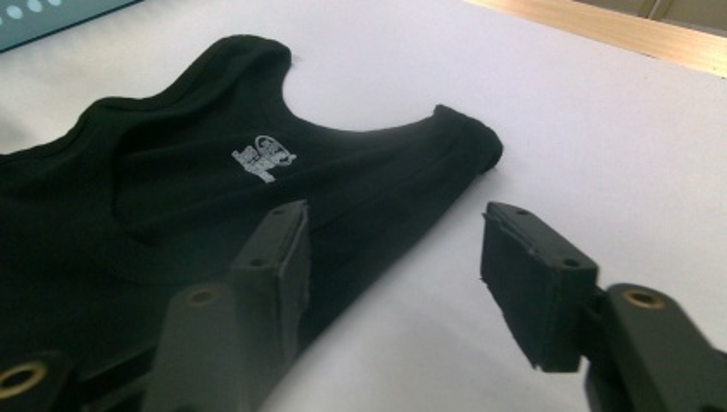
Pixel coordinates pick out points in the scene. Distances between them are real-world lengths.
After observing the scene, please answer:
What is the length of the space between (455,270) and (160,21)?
1.096 ft

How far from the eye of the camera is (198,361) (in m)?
0.05

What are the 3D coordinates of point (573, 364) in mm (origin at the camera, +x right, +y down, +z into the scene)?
(41, 31, 72)

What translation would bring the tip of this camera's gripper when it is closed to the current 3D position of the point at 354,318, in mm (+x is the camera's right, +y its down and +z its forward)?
(-12, 39, 37)

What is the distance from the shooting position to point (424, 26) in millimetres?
295

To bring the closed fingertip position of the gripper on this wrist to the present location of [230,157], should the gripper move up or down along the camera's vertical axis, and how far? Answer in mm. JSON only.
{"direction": "up", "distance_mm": 34}

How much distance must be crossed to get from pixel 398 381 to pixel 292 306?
80 millimetres

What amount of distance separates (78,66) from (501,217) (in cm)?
34.0

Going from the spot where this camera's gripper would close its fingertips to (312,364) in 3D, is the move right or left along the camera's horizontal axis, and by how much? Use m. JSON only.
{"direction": "left", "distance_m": 0.028}

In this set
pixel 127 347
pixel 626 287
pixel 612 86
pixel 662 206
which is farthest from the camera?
pixel 612 86

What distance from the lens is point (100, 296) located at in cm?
16.0

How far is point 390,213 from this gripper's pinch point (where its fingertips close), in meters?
0.07

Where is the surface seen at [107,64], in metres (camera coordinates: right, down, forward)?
(-0.198, -0.109, 0.286)

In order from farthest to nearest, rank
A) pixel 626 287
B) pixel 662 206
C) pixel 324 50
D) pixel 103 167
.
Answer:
1. pixel 324 50
2. pixel 103 167
3. pixel 662 206
4. pixel 626 287

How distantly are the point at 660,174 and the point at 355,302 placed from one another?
167mm

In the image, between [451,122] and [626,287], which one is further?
[451,122]

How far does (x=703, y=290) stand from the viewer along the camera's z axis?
0.15m

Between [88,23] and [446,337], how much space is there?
0.40 meters

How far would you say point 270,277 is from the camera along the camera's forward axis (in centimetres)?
6.7

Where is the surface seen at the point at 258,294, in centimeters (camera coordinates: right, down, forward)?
(-1.9, 1.6, 6.6)

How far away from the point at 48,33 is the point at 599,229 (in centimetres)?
43.6

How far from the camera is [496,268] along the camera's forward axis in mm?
91

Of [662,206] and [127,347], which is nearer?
[127,347]

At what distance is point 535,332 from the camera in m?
0.07

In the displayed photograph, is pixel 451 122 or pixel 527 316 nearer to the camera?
pixel 527 316

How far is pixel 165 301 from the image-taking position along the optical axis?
156 millimetres

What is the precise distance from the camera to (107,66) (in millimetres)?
284
